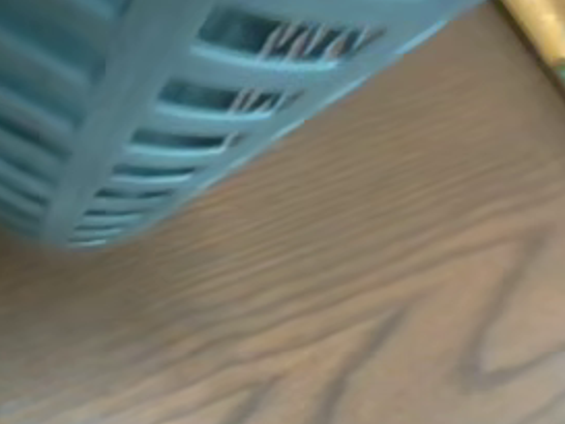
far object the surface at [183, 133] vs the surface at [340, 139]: The surface at [340, 139].
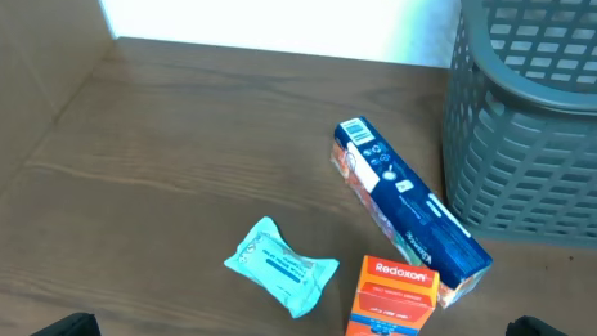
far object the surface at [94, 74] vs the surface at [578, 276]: The surface at [94, 74].
